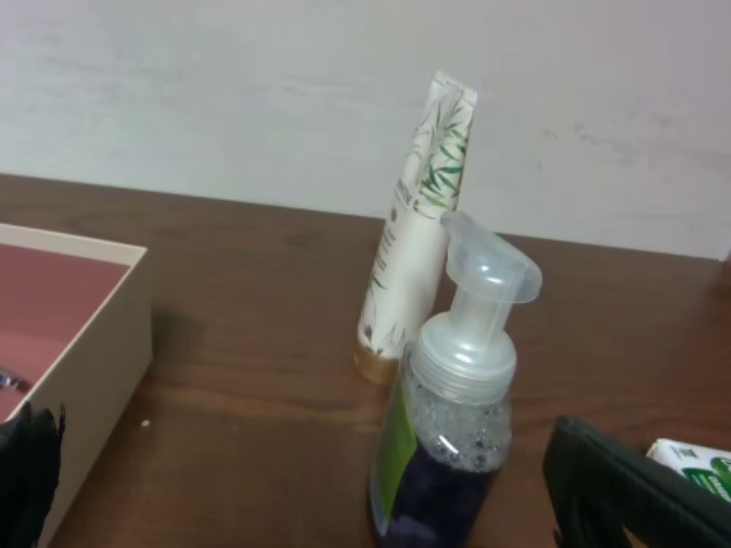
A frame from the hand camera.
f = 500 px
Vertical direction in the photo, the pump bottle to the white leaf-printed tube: up.
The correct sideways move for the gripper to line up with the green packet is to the right.
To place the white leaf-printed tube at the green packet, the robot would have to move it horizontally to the right in the image.
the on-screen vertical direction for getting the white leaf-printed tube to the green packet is down
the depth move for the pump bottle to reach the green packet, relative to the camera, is farther
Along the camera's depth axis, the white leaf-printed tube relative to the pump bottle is farther.
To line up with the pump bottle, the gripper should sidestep right.
